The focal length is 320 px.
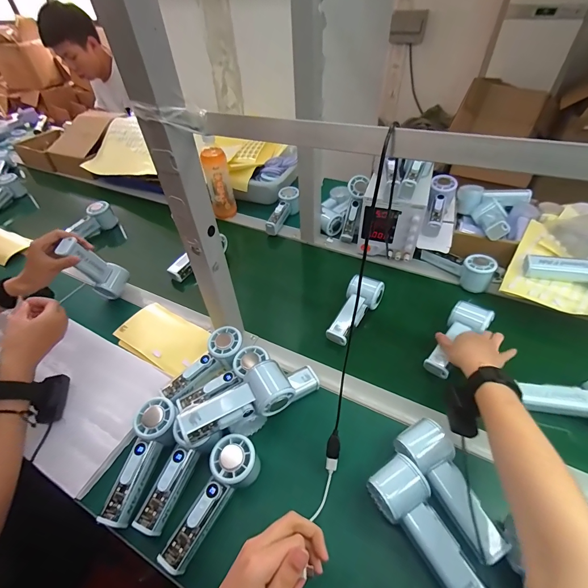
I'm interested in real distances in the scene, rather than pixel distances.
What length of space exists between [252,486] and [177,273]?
0.468 metres

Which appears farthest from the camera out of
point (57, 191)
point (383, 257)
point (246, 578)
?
point (57, 191)

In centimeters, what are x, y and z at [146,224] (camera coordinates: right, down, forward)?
(-46.7, -22.1, 100.7)

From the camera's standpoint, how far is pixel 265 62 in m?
0.995

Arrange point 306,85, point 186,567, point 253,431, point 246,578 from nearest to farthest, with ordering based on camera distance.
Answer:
point 246,578, point 186,567, point 253,431, point 306,85

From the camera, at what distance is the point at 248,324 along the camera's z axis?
1538 mm

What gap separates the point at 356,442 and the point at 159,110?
46.3 centimetres

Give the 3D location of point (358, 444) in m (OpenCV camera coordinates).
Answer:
(0.090, 0.210, 0.442)

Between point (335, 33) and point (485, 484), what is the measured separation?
1.468 m

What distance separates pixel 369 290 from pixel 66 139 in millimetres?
1271

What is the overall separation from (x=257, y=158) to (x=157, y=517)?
87.7 centimetres

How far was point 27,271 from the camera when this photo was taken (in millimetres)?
582

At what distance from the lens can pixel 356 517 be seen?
40.4cm

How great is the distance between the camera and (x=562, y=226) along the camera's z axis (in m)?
0.708

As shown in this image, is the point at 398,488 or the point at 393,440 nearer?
the point at 398,488

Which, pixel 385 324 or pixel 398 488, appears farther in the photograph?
pixel 385 324

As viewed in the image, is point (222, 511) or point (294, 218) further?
point (294, 218)

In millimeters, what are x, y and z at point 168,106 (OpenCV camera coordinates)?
(-124, -186, 316)

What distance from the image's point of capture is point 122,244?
38.01 inches

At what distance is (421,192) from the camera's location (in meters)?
0.661

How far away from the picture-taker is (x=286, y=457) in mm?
472

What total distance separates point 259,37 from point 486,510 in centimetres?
122.6

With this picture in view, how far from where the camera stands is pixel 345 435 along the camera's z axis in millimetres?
449
